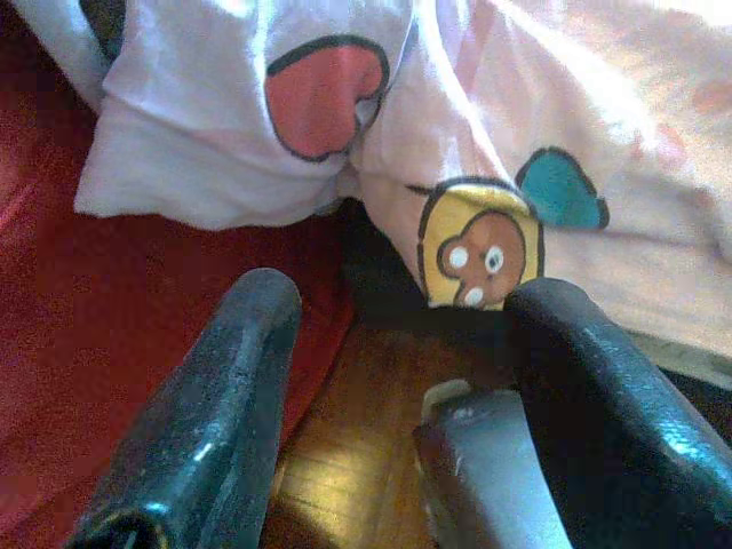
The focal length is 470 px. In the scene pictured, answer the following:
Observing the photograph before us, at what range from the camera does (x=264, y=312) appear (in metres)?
0.08

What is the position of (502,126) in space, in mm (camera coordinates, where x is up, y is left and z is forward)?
(65, -60, 201)

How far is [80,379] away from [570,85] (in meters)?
0.28

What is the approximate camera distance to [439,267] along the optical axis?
0.22 m

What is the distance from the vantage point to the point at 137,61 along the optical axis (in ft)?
0.52

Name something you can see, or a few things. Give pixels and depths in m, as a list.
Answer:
- dark wooden floor [332,458]: 0.552 m

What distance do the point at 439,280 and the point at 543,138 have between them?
0.08 meters

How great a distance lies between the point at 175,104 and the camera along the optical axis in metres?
0.17

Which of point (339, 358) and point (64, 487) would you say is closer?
point (64, 487)

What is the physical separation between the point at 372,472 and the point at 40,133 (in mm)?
484

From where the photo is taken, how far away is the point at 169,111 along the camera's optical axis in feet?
0.55

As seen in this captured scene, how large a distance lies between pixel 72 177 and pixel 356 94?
127 mm

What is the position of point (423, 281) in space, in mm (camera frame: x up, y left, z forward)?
(-4, -28, 223)

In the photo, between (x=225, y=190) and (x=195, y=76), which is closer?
(x=195, y=76)

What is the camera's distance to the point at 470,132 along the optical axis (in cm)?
19.9

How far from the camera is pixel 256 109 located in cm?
17.9

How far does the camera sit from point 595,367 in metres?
0.07

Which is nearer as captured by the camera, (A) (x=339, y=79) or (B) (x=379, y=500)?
(A) (x=339, y=79)
